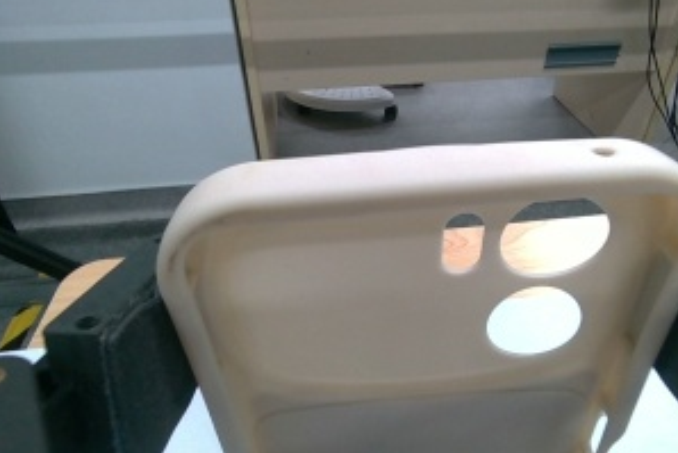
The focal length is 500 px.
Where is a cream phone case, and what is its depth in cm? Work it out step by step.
Pixel: (378, 331)
Edge pixels: (171, 315), (676, 315)
Span in pixels = 676 - 171 = 505 px
Actual span ≈ 8.1 cm
Depth = focal length × actual span / span in pixels = 500 × 8.1 / 505 = 8.0 cm
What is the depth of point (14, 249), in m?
1.100
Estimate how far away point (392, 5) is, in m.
1.214
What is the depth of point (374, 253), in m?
0.076
